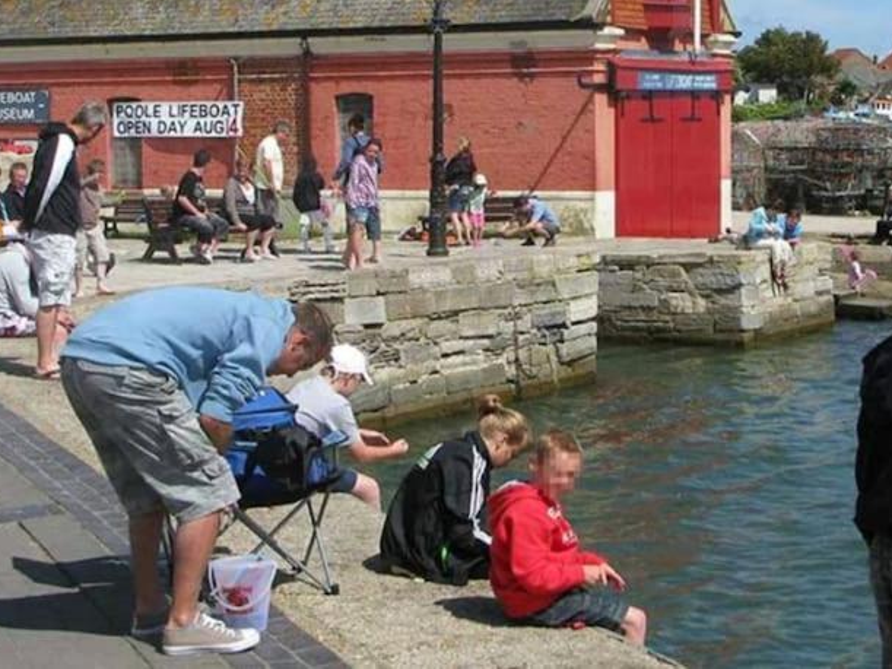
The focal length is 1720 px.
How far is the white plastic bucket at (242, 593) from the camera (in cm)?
649.6
